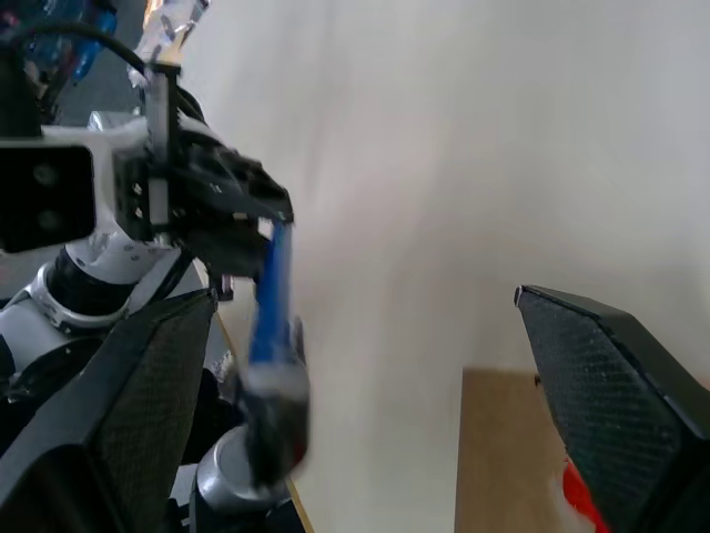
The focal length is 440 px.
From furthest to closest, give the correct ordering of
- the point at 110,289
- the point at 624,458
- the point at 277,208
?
the point at 110,289 → the point at 277,208 → the point at 624,458

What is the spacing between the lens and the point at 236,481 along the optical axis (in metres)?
0.429

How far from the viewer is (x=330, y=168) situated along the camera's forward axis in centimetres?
34.5

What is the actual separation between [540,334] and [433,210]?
0.189 meters

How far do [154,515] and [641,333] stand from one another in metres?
0.084

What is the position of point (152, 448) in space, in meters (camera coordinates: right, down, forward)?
(-0.030, 0.028, 0.068)

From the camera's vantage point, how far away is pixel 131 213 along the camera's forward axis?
7.69 inches

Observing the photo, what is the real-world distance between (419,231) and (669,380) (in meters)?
0.219

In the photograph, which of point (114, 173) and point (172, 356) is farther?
point (114, 173)

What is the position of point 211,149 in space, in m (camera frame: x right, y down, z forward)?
(-0.058, -0.049, 0.189)

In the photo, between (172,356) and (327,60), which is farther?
(327,60)

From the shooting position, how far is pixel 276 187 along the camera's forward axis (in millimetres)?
168

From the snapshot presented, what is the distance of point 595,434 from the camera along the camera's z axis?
2.83 inches

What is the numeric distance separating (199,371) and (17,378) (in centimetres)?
32.6

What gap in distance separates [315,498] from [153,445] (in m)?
0.238

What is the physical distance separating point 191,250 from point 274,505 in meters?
0.322

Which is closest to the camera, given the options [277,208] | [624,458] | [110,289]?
[624,458]

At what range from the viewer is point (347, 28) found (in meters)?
0.376

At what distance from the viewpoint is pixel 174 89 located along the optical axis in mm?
182

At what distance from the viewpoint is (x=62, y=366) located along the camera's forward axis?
327 mm

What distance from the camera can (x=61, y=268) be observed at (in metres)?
0.293

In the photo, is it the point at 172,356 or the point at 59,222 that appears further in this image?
the point at 59,222

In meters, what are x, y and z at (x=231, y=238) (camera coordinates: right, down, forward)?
(-0.049, -0.011, 0.190)
